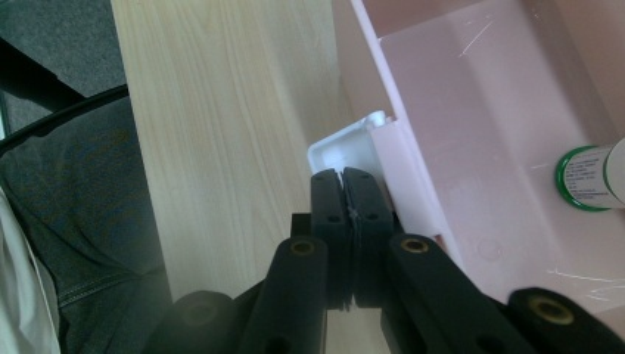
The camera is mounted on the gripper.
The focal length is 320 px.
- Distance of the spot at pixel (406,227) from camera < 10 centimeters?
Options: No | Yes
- Yes
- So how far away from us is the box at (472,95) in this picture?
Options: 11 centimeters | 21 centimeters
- 21 centimeters
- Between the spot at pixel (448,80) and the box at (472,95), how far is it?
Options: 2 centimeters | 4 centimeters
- 2 centimeters
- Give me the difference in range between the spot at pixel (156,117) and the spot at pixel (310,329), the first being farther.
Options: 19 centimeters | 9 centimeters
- 19 centimeters
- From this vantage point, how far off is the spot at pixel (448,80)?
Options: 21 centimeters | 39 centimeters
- 21 centimeters
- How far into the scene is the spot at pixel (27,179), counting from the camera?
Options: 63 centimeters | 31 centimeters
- 31 centimeters
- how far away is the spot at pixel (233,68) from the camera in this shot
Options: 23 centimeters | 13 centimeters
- 23 centimeters
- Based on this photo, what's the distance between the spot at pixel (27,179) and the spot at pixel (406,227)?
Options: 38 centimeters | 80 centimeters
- 38 centimeters
